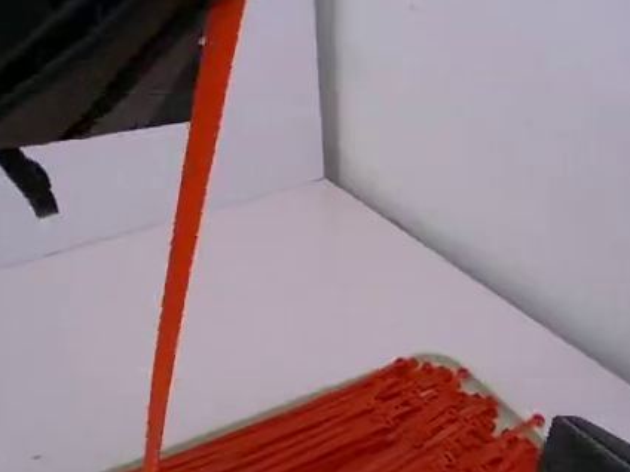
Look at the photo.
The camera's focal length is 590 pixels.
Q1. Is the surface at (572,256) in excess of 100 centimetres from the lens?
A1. No.

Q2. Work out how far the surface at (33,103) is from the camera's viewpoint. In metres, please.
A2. 0.099 metres.

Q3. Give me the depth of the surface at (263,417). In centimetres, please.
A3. 50.1 centimetres.

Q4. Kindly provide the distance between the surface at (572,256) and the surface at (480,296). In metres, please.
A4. 0.109 metres.

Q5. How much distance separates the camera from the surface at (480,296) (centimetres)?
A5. 65.7 centimetres.

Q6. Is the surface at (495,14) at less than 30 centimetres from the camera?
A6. No.

